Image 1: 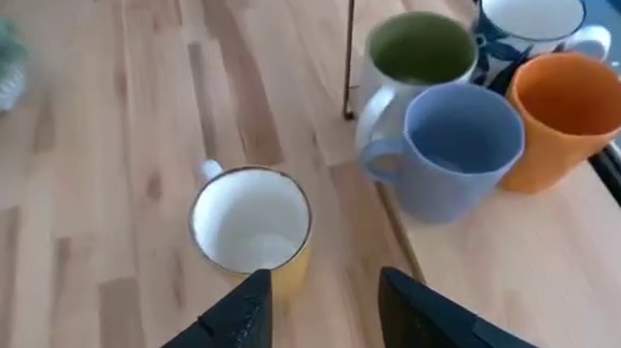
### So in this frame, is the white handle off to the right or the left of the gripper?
Right.

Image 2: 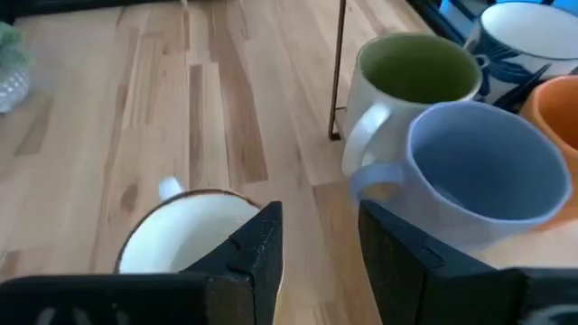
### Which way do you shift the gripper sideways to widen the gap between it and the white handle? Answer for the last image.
Left.

